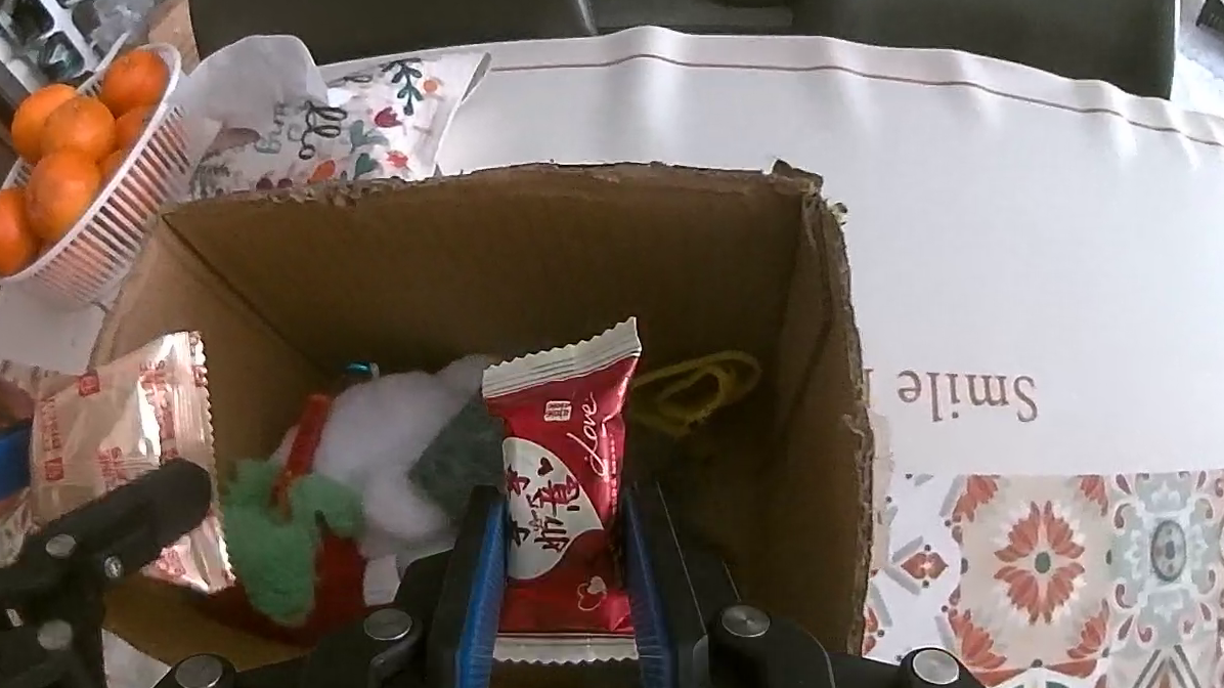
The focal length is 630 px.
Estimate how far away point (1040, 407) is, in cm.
24.8
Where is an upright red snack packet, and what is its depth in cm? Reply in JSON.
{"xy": [560, 465], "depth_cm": 11.2}
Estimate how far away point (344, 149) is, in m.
0.333
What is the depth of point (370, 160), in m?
0.328
